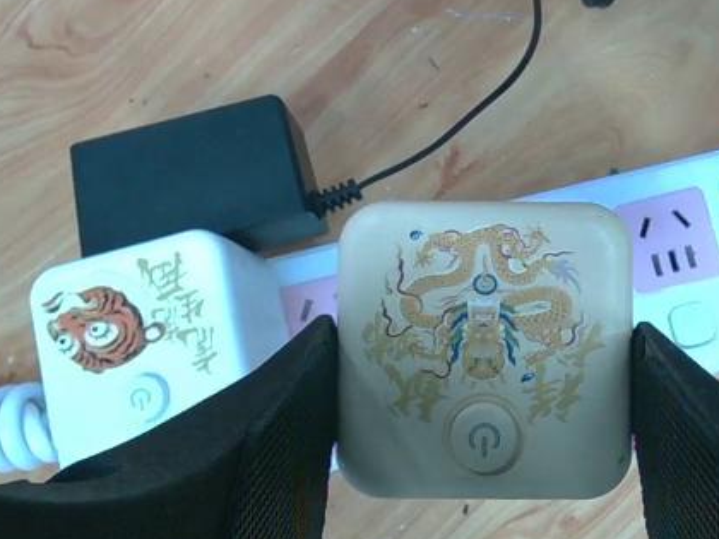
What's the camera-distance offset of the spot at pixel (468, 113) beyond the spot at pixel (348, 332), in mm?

Approximately 161 mm.

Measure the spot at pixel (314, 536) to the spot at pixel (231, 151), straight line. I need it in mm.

Approximately 156 mm.

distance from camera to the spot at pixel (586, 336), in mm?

Approximately 131 mm.

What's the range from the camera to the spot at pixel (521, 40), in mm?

Approximately 299 mm.

